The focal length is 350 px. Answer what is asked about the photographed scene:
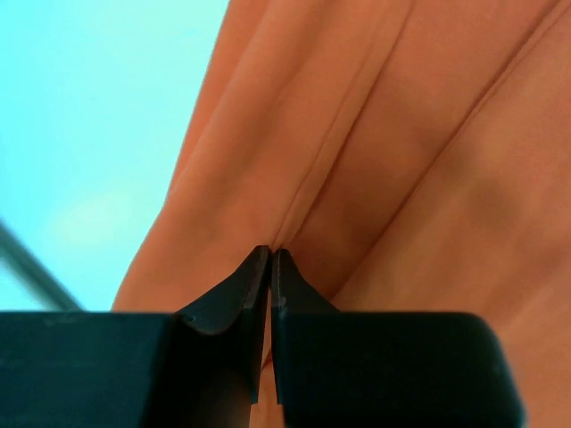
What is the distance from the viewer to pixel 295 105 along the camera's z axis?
133mm

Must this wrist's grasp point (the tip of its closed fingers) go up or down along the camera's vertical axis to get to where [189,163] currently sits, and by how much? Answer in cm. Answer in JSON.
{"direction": "up", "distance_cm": 4.1}

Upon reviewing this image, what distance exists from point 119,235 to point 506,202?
0.654ft

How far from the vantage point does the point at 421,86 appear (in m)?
0.118

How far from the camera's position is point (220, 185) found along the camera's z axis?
0.152 metres

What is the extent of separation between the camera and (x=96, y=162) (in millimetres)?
198

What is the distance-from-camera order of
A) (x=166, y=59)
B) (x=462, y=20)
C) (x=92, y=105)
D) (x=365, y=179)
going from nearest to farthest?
(x=462, y=20) < (x=365, y=179) < (x=166, y=59) < (x=92, y=105)

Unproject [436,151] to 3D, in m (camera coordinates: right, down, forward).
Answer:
(0.053, -0.024, 0.123)

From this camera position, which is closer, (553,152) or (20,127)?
(553,152)

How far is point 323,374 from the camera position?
0.105 feet

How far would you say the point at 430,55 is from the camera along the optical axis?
0.376ft

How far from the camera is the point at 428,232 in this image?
0.431 ft

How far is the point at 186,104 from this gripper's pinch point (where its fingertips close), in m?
0.082

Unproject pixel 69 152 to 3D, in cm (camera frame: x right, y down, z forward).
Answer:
(-12.8, -4.0, 20.5)

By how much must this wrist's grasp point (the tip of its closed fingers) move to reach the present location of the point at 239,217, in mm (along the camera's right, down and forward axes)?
(-14, -18, 5)

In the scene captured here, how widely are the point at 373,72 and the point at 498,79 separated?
1.56 inches

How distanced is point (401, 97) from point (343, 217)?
4.9cm

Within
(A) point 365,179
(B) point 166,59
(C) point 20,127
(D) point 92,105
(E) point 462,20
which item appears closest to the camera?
(E) point 462,20

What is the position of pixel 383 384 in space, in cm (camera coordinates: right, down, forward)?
(0.9, 1.5, 3.1)

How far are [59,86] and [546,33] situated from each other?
0.222 m

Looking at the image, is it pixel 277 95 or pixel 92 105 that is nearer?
pixel 277 95

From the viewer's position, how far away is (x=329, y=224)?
14.2 centimetres

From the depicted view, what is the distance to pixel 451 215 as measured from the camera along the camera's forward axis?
12.8cm

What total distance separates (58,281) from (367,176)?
23.9 cm

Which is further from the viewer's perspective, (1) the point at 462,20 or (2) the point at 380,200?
(2) the point at 380,200

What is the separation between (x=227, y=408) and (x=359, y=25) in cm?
12.0

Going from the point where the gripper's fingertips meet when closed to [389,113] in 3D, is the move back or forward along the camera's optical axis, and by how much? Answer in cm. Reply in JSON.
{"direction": "back", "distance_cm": 2.5}
